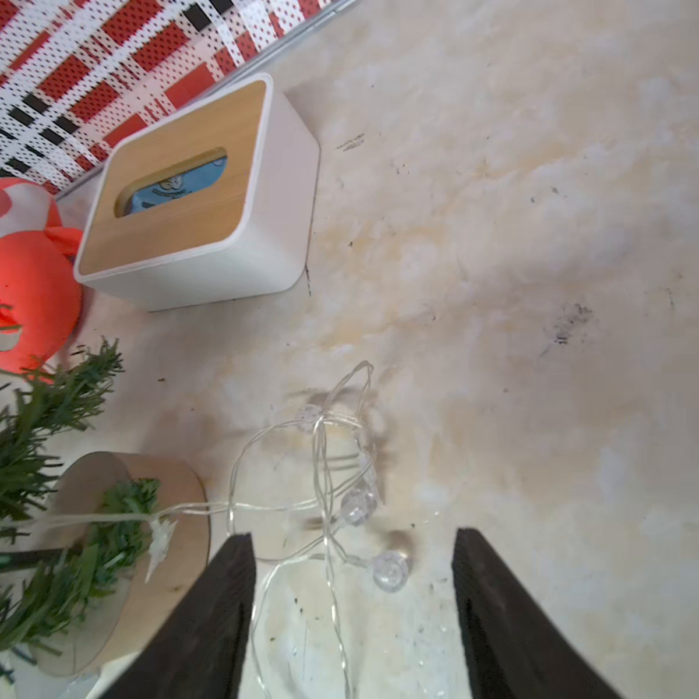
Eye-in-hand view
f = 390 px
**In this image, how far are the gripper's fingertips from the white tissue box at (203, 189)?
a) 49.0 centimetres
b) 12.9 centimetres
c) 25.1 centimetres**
c)

